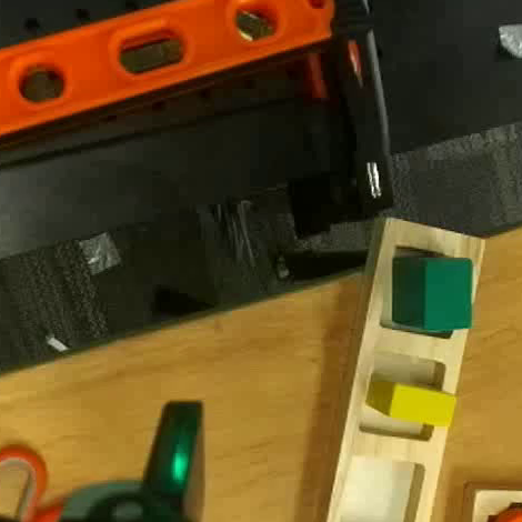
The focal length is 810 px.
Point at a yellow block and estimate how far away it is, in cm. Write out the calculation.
Pixel: (403, 401)
Edges: (367, 394), (453, 412)
Size in pixels = sqrt((453 - 367)**2 + (412 - 394)**2) = 88 px
Physical size ~ 4.1 cm
Depth = focal length * physical size / size in pixels = 810 * 4.1 / 88 = 37.7 cm
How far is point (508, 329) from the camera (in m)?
0.418
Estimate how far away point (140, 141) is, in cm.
43.5
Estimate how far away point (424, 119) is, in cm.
50.7
